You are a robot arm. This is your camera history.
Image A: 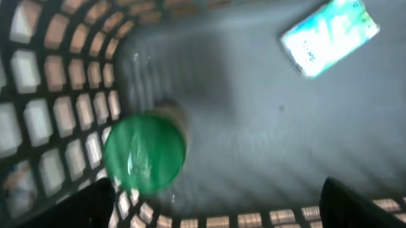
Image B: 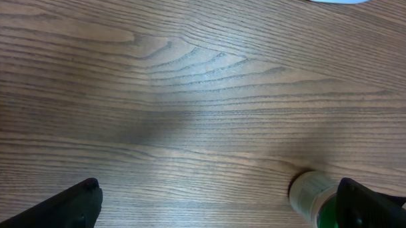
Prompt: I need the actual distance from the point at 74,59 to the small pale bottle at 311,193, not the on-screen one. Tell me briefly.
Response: About 31.5 cm apart.

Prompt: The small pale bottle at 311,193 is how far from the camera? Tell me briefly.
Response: Around 27.0 cm.

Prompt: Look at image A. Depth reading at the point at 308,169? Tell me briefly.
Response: Depth: 25.3 cm.

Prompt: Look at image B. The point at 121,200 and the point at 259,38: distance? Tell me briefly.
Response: About 25.5 cm, straight-line.

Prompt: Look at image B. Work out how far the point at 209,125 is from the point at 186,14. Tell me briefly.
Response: 12.9 cm

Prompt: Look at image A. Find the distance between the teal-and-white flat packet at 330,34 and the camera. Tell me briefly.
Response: Approximately 20.2 cm.

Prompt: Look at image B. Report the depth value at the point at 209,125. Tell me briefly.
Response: Somewhere near 26.7 cm.

